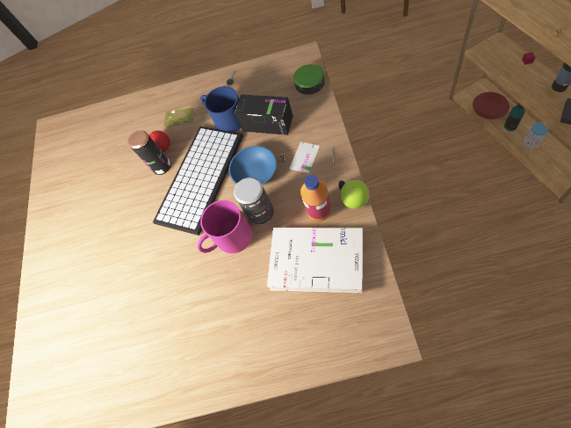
**Question:** Which is the far one, the can seen at (254, 200) or the spot at pixel (246, 131)?
**Answer:** The spot at pixel (246, 131)

**Question:** Which is the far one, the spot at pixel (431, 146) or the spot at pixel (39, 335)?
**Answer:** The spot at pixel (431, 146)

**Question:** Which is the far one, the spot at pixel (285, 279) or the keyboard seen at (198, 179)?
**Answer:** The keyboard seen at (198, 179)

**Question:** Which is the far one, the mug seen at (222, 224) or the spot at pixel (357, 69)?
**Answer:** The spot at pixel (357, 69)

**Question:** Estimate depth: the spot at pixel (180, 274). Measure in cm.
**Answer:** Approx. 97.6 cm

**Question:** Please tell me the depth of the spot at pixel (324, 275) as seen from the camera. Measure in cm.
**Answer:** Approx. 87.7 cm

